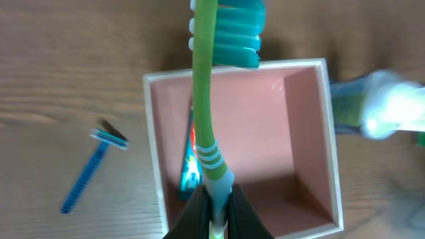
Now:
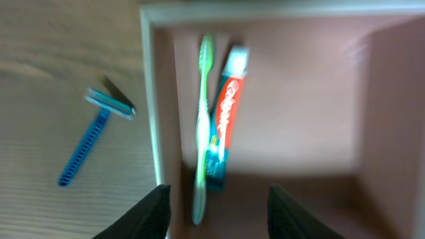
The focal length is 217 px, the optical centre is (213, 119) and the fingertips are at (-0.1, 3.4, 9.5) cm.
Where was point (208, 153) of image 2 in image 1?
[187, 169]
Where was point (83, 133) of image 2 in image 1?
[84, 165]
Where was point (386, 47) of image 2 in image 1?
[293, 86]
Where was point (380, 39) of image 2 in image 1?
[289, 81]
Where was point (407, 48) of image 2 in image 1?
[302, 86]
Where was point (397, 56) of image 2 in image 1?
[299, 91]
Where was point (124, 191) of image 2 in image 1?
[119, 212]
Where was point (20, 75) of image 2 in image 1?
[29, 122]
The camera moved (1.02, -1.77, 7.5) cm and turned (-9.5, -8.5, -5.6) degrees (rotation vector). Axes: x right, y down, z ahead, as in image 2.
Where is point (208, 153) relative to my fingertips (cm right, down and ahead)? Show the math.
Match in image 1: (187, 169)
Lens distortion: small
Corrected for the turn = (187, 169) rotated by (9.5, 8.5, 5.6) degrees = (217, 131)
Parallax in y = 131 - 153 = -22 px
Pixels from centre = 131 - 119 = 12 px
Depth = (focal length * move down - pixels from centre * move ahead) / parallax = (217 * (-1.77) - 12 * 7.5) / (-22) = (-384.09 - 90) / (-22) = -474.09 / (-22) = 21.5 cm
Right of the camera = (x - centre x) * depth / focal length = (208 - 213) * 21.5 / 217 = -0.5 cm
Down from the camera = (y - centre y) * depth / focal length = (153 - 119) * 21.5 / 217 = 3.4 cm
Offset = (right, down, depth) - fingertips = (-0.5, 3.4, 21.5) - (-0.1, 3.4, 9.5) = (-0.4, 0.0, 12.0) cm
Between the fingers? no
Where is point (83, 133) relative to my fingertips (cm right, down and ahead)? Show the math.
Match in image 1: (84, 165)
Lens distortion: small
Corrected for the turn = (84, 165) rotated by (9.5, 8.5, 5.6) degrees = (124, 116)
Parallax in x = 124 - 83 = 41 px
Pixels from centre = 124 - 213 = -89 px
Depth = (focal length * move right - pixels from centre * move ahead) / parallax = (217 * 1.02 - (-89) * 7.5) / 41 = (221.34 - (-667.5)) / 41 = 888.84 / 41 = 21.7 cm
Right of the camera: about -13.2 cm
Down from the camera: about 1.4 cm
Offset = (right, down, depth) - fingertips = (-13.2, 1.4, 21.7) - (-0.1, 3.4, 9.5) = (-13.1, -2.0, 12.2) cm
Between the fingers? no
